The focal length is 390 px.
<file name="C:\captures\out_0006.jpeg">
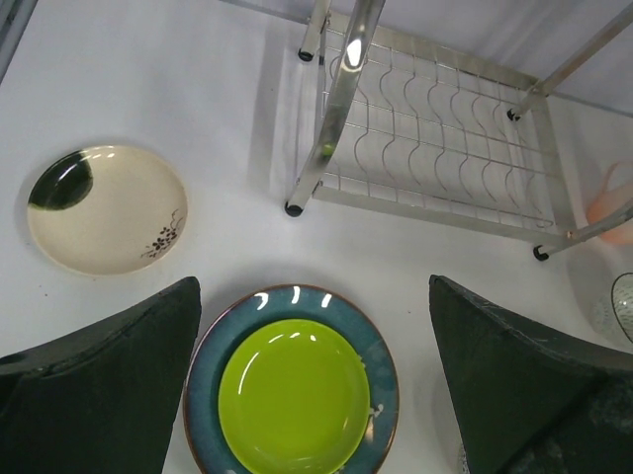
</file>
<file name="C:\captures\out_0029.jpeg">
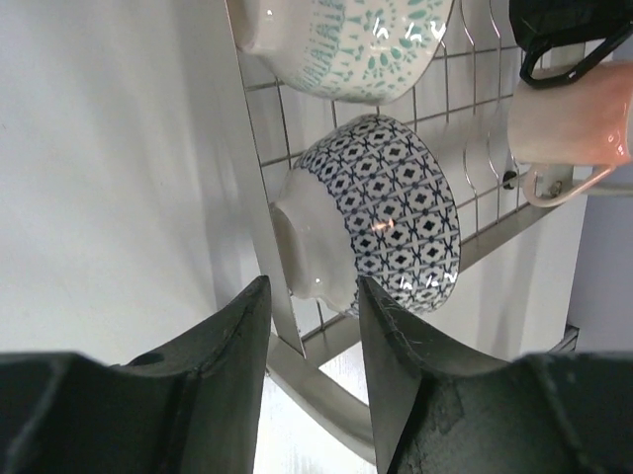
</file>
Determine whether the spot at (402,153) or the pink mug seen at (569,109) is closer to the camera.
Going with the spot at (402,153).
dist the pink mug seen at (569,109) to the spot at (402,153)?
Looks like 23.4 centimetres.
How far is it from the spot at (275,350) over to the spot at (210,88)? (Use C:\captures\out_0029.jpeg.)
Straight line: 16.4 centimetres.
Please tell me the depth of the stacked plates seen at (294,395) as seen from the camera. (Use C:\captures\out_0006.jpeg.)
Somewhere near 39.2 centimetres.
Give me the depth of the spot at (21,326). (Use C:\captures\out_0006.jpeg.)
Depth: 35.4 centimetres.
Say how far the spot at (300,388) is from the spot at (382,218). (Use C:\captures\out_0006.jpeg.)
I get 24.2 centimetres.
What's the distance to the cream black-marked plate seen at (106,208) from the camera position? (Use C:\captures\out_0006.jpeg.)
Approximately 41.2 centimetres.
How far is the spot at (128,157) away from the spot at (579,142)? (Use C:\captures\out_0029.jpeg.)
Close to 34.1 centimetres.
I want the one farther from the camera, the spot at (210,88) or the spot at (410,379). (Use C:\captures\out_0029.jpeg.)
The spot at (210,88) lies farther out.
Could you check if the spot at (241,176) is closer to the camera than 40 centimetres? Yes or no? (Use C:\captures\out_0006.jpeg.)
No.
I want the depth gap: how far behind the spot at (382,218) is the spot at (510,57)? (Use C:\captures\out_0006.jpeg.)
About 17.5 centimetres further away.
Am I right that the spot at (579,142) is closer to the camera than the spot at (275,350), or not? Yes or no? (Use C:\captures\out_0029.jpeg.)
No.
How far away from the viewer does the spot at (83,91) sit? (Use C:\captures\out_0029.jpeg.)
About 19.6 centimetres.
